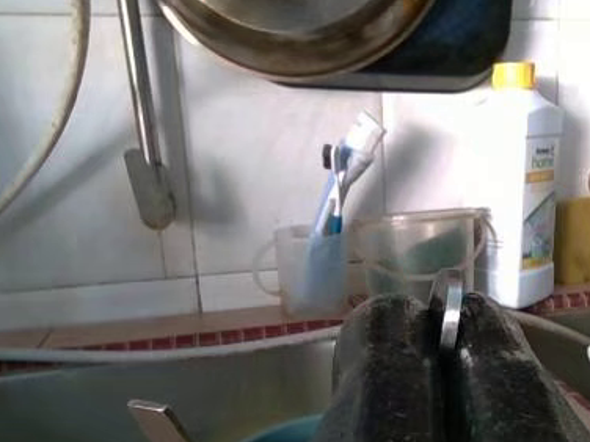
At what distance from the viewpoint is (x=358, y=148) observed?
55.5cm

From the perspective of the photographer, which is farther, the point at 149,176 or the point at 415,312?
the point at 149,176

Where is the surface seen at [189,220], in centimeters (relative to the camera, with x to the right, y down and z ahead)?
(-10.0, 0.0, 62.4)

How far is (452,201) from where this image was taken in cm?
65.6

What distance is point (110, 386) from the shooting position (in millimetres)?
543

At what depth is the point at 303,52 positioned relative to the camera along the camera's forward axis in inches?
22.04

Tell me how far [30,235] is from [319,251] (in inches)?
10.25

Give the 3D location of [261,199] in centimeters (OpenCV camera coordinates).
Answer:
(-3.2, -2.0, 63.1)

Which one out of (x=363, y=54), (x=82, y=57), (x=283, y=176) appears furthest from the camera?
(x=283, y=176)

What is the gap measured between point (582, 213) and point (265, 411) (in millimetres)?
390

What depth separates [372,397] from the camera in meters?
0.067

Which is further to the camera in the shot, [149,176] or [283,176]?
[283,176]

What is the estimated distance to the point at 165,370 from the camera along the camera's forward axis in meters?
0.546

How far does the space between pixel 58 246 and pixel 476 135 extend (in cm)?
40.3

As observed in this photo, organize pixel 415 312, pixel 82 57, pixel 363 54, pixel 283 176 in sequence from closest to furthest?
pixel 415 312 < pixel 82 57 < pixel 363 54 < pixel 283 176

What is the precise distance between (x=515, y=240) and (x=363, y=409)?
1.773ft

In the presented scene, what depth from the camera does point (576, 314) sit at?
596 millimetres

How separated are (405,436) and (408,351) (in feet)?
0.054

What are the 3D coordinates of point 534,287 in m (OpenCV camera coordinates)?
(0.231, 0.064, 0.582)

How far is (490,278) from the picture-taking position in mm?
586

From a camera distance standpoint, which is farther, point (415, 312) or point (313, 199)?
point (313, 199)

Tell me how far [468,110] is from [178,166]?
0.971ft

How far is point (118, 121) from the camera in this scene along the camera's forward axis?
600 mm
